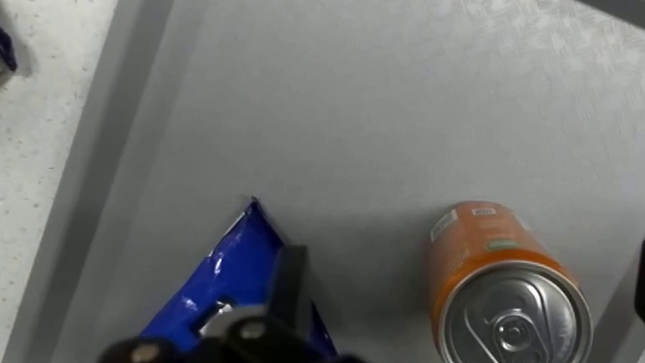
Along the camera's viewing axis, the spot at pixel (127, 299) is 343 mm out.
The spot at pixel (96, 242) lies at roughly 340 mm from the camera.
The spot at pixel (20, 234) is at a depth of 348 mm.
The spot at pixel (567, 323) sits 209 mm from the camera.
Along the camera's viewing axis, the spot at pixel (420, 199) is 312 mm out.
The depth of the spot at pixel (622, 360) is 298 mm.
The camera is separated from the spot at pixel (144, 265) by 339 mm.
